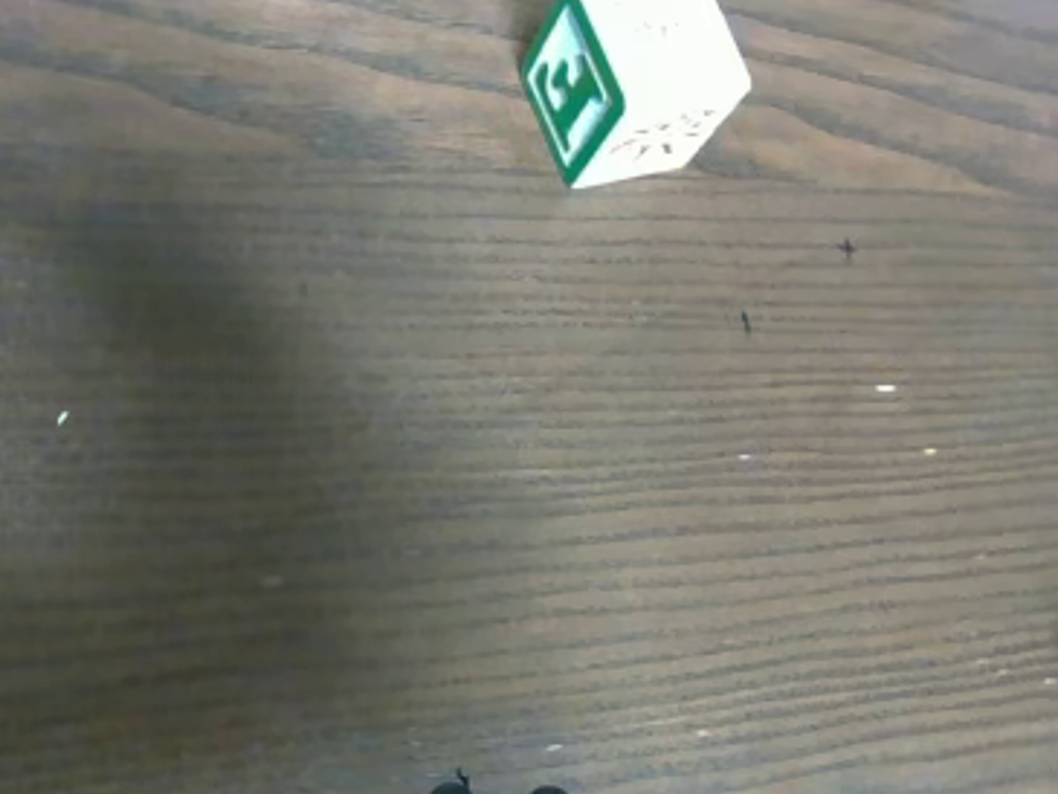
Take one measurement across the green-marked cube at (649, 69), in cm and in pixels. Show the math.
Real span: about 4.5 cm
Opposite edges: (525, 94), (741, 52)
Span in the image = sqrt((741 - 525)^2 + (94 - 52)^2) = 220 px
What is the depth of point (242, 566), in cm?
16.1
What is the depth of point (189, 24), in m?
0.18
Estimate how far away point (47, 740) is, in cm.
14.5
